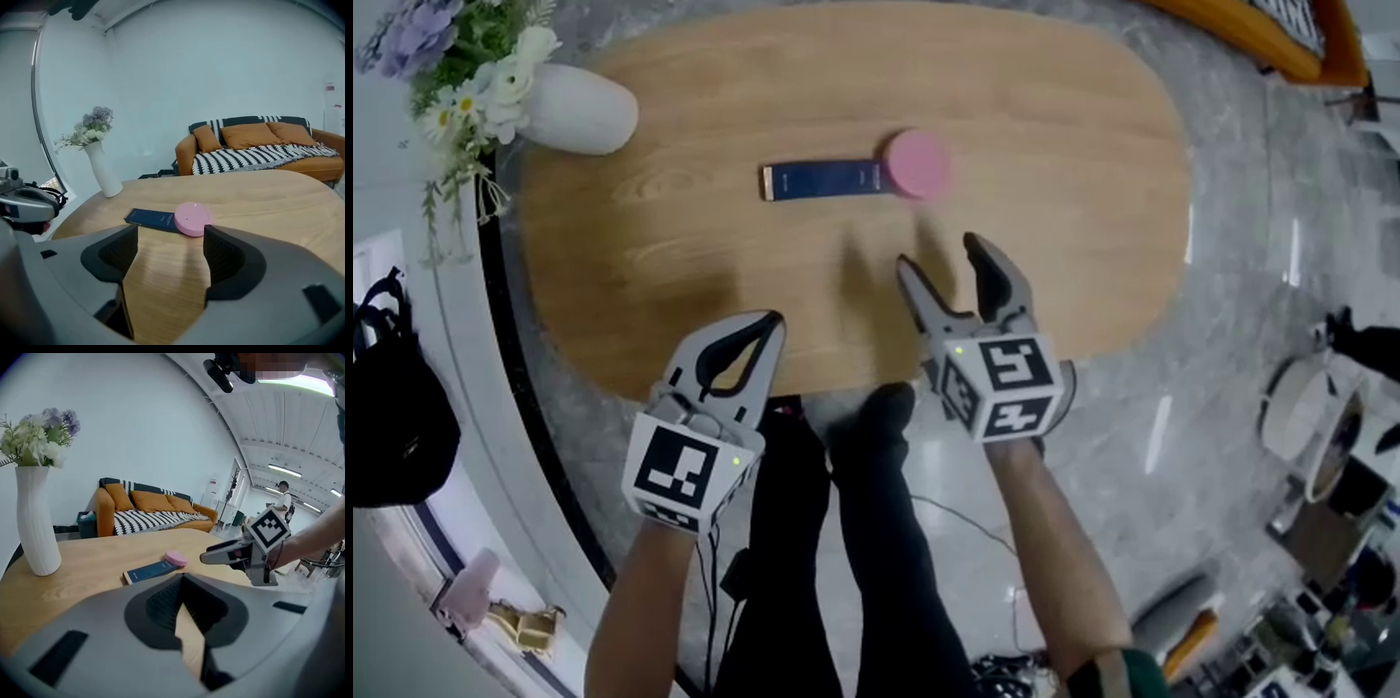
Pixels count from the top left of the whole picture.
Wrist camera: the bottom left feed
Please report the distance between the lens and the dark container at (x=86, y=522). 0.74 m
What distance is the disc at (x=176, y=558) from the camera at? 0.31 m
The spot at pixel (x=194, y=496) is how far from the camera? 2.06 m
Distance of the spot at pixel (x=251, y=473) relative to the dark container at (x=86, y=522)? 6.13 m
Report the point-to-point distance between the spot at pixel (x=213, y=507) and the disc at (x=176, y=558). 2.20 m
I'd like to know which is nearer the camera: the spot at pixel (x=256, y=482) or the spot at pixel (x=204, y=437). The spot at pixel (x=204, y=437)
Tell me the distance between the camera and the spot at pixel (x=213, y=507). 2.23 m
